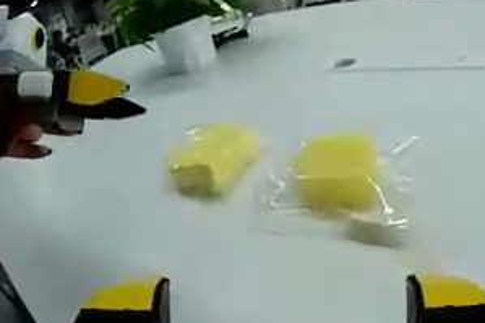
- Poking the wrapped block seen at (336, 172) so it drifts away from the potted plant seen at (182, 7): right or left side, as the camera sees it?
A) right
B) left
- B)
- Suppose the image is rotated 180 degrees. Which of the rectangular block seen at (213, 156) or the potted plant seen at (182, 7) would end up nearer the top edge?
A) the rectangular block
B) the potted plant
- A)
- If a card slides sideways across the lens and the rectangular block seen at (213, 156) is still visible after the wrapped block seen at (336, 172) is hidden, which side did the card come from, left or right?
A) left
B) right
- B)
- Someone says the rectangular block seen at (213, 156) is nearer to the camera than the potted plant seen at (182, 7). Are they right?
A) yes
B) no
- A)
